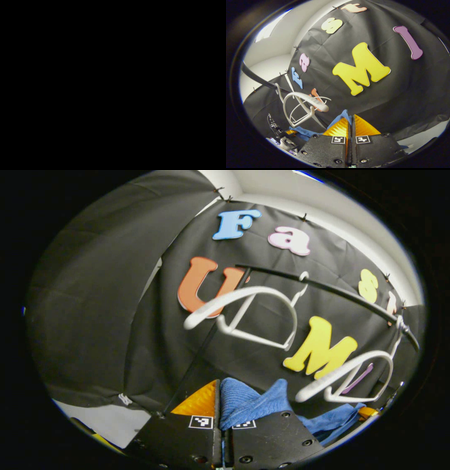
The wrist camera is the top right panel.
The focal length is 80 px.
What is the distance between the camera and the point at [339, 102] (cm)?

I'd say 61.7 cm.

How far into the scene is the point at [399, 53], counting from the camera (cm)?

Close to 27.8 cm.

What's the depth to the point at [341, 70] (cm)?

Somewhere near 52.8 cm.

What's the straight distance from the point at [339, 102] over to the point at [341, 70] (cm)?

~30.7 cm

